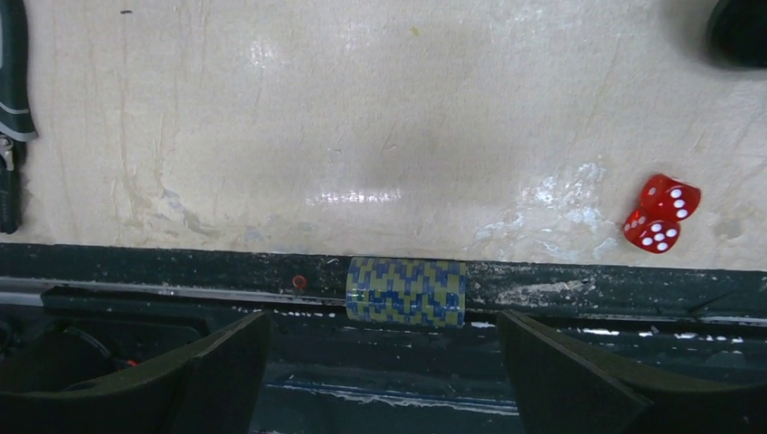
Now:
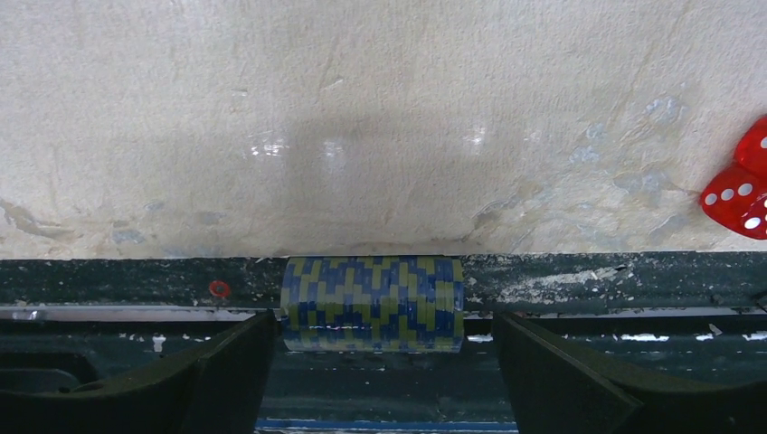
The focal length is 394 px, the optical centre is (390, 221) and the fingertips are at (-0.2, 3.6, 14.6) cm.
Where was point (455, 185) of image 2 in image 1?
[462, 212]
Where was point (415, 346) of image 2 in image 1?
[432, 318]
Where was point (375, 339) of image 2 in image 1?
[406, 311]
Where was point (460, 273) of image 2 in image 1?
[465, 272]
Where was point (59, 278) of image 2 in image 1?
[194, 267]
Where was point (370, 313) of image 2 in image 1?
[404, 292]
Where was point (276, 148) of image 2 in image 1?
[353, 184]
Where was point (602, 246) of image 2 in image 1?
[562, 258]
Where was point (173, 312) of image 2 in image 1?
[265, 297]
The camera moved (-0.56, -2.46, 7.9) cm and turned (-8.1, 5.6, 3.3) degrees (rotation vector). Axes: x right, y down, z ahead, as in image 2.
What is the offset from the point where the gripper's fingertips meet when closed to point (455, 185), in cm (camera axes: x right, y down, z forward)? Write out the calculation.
Match in image 1: (462, 212)
Lens distortion: small
With the camera's turn undone = (462, 212) rotated by (8.1, -5.6, -3.3) degrees = (421, 153)
Disparity in x = 421 - 455 = -34 px
Pixels from centre = 421 - 390 = 31 px
Depth = (focal length * move right - pixels from centre * move ahead) / disparity = (394 * (-0.56) - 31 * 7.9) / (-34) = (-220.64 - 244.9) / (-34) = -465.54 / (-34) = 13.7 cm
Right of the camera = (x - centre x) * depth / focal length = (455 - 390) * 13.7 / 394 = 2.3 cm
Down from the camera = (y - centre y) * depth / focal length = (185 - 221) * 13.7 / 394 = -1.3 cm
Offset = (right, down, depth) - fingertips = (2.3, -1.3, 13.7) - (-0.2, 3.6, 14.6) = (2.5, -4.9, -0.9) cm
Between the fingers? no
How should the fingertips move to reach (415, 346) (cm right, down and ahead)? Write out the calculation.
Match in image 1: (432, 318)
Lens distortion: small
With the camera's turn undone = (432, 318) rotated by (8.1, -5.6, -3.3) degrees = (397, 259)
Disparity in y = 259 - 346 = -87 px
Pixels from centre = 259 - 221 = 38 px
Depth = (focal length * move down - pixels from centre * move ahead) / disparity = (394 * (-2.46) - 38 * 7.9) / (-87) = (-969.24 - 300.2) / (-87) = -1269.44 / (-87) = 14.6 cm
Right of the camera = (x - centre x) * depth / focal length = (415 - 390) * 14.6 / 394 = 0.9 cm
Down from the camera = (y - centre y) * depth / focal length = (346 - 221) * 14.6 / 394 = 4.6 cm
Offset = (right, down, depth) - fingertips = (0.9, 4.6, 14.6) - (-0.2, 3.6, 14.6) = (1.1, 1.0, 0.0) cm
Between the fingers? yes
